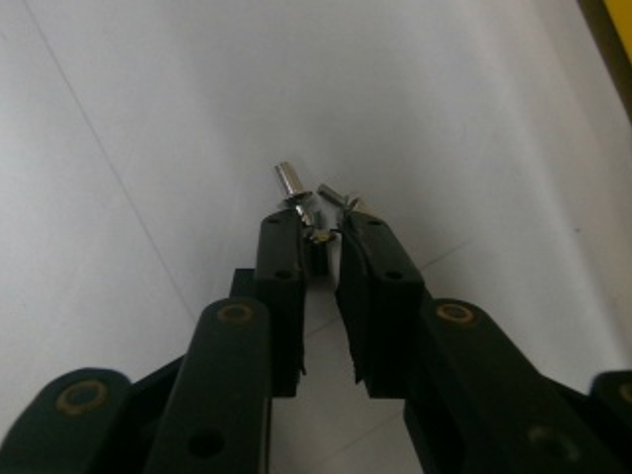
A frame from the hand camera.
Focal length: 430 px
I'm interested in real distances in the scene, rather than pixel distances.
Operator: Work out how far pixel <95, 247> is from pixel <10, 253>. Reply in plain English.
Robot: Taking depth into account, pixel <95, 247> and pixel <10, 253> are 1.9 cm apart.
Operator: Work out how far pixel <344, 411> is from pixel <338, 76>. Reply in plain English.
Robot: Taking depth into account, pixel <344, 411> and pixel <338, 76> are 8.9 cm apart.
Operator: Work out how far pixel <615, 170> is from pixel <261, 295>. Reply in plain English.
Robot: Taking depth into account, pixel <615, 170> and pixel <261, 295> are 12.0 cm apart.
